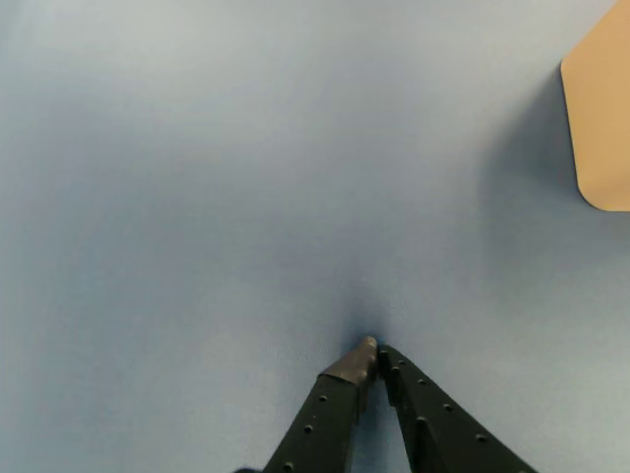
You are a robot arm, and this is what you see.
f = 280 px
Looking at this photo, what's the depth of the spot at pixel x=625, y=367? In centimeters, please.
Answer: 11.1
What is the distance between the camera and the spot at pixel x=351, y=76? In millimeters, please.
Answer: 149
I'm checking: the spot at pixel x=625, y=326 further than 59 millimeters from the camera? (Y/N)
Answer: Y
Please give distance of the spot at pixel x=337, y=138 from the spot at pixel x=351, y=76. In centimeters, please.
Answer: 3.6
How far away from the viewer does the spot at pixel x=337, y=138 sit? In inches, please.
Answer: 5.6
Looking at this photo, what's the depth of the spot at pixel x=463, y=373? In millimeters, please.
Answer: 116
